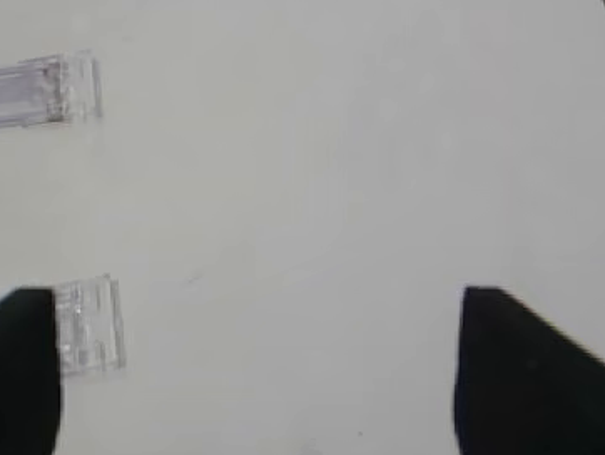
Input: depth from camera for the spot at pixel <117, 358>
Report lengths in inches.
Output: 12.9
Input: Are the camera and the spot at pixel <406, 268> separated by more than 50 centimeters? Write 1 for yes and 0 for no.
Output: 0
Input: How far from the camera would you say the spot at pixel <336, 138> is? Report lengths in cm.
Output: 38.7
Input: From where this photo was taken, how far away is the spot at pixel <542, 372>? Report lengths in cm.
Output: 9.5
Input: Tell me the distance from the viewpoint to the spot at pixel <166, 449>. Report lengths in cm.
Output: 31.3
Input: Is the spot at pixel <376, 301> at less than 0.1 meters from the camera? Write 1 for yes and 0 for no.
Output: 0
